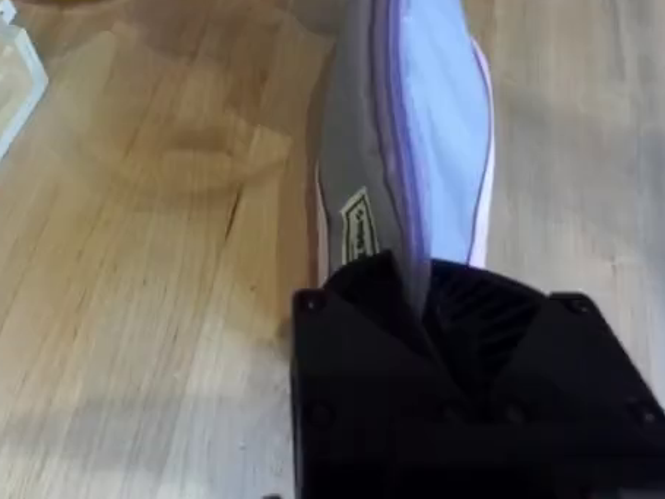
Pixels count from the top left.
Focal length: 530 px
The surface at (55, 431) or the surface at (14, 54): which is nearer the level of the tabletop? The surface at (55, 431).
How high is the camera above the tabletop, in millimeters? 260 millimeters.
